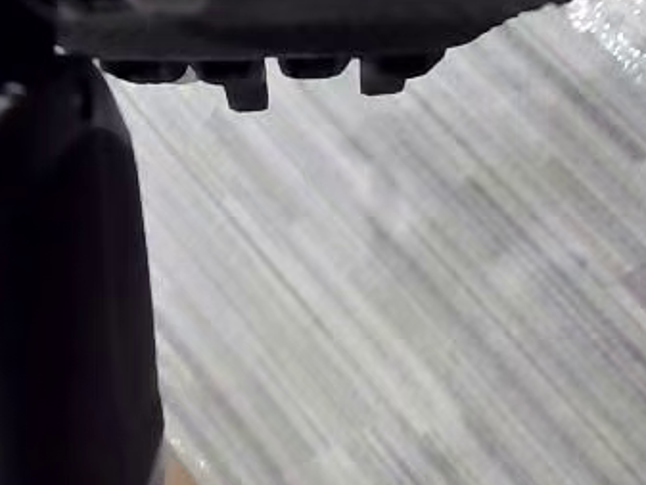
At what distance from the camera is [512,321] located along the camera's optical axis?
0.802 metres

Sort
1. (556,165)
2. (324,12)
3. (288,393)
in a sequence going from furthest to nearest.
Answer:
(288,393), (556,165), (324,12)

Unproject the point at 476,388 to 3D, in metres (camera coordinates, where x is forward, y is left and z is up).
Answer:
(0.866, -0.205, -0.198)

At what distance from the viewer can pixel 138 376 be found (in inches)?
2.56

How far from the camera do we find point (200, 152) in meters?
0.916

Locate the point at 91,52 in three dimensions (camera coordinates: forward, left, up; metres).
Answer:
(0.065, 0.028, 0.023)

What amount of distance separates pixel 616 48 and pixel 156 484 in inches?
26.77

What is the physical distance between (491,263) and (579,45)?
275mm

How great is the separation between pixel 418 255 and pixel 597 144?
0.252 metres

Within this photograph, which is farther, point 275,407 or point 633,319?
point 275,407

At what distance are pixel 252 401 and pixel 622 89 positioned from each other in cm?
77.3

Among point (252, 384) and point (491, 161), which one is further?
point (252, 384)

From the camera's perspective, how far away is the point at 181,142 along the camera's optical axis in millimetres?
925

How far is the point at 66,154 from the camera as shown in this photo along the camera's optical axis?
0.051 meters

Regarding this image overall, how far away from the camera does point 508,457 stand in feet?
2.909

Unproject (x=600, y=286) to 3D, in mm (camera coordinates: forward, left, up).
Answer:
(738, -313, -48)

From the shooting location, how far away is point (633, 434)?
0.793m

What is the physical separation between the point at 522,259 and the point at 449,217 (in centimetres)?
9.6

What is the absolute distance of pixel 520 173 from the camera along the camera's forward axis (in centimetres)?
72.3

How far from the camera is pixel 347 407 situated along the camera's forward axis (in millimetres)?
989

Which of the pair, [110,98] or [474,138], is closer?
[110,98]

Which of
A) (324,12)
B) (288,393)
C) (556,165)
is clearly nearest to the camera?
(324,12)

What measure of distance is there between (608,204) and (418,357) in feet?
1.088
